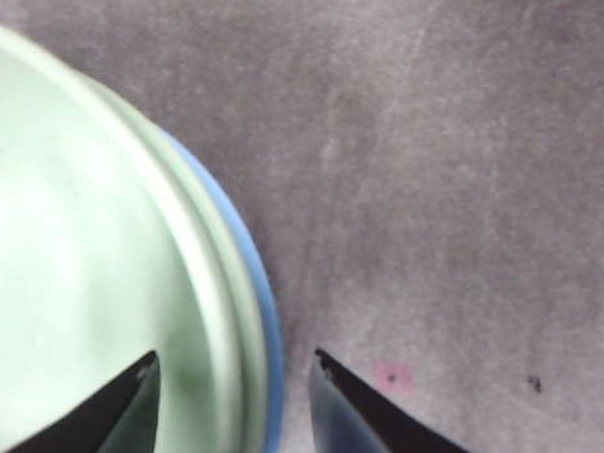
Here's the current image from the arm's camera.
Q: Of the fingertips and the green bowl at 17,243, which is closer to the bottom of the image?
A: The fingertips are nearer the bottom of the image than the green bowl at 17,243.
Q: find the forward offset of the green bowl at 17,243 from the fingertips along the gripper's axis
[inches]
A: 1.3 inches forward.
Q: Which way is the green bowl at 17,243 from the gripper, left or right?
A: Looks like left.
